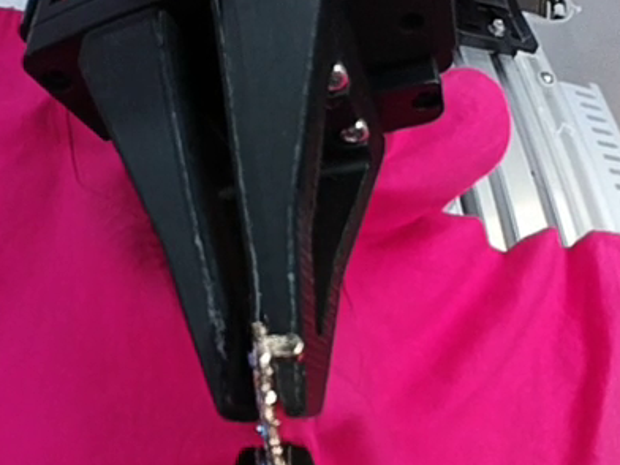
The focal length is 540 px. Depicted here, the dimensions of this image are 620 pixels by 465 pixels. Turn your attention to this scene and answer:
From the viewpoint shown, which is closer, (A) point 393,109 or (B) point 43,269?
(A) point 393,109

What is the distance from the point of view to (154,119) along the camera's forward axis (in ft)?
0.304

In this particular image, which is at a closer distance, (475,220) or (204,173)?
(204,173)

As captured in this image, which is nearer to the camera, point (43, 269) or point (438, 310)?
point (43, 269)

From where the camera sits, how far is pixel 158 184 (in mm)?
92

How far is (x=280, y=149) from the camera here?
86mm

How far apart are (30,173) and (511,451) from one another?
0.226m

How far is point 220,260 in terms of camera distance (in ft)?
0.305

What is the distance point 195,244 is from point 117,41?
0.043 m

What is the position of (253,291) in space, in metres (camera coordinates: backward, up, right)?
(-0.086, -0.010, -0.009)

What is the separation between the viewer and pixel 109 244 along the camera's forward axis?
0.200 meters

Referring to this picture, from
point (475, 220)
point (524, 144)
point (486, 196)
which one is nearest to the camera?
point (475, 220)

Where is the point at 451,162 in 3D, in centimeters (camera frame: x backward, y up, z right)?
(-17.2, 2.3, 4.7)

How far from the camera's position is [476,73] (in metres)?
0.165

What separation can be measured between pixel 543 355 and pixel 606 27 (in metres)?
0.325

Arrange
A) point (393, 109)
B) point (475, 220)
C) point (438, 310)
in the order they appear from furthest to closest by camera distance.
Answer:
point (475, 220)
point (438, 310)
point (393, 109)

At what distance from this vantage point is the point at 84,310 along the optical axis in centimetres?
18.5

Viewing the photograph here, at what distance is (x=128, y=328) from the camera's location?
0.185 m

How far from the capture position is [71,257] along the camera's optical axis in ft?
0.638

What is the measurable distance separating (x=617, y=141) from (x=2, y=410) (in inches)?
14.11

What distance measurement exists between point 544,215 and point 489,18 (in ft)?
0.507

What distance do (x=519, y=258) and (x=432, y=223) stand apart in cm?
4.3

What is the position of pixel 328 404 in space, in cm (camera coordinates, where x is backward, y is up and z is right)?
(-18.5, -6.1, 0.7)
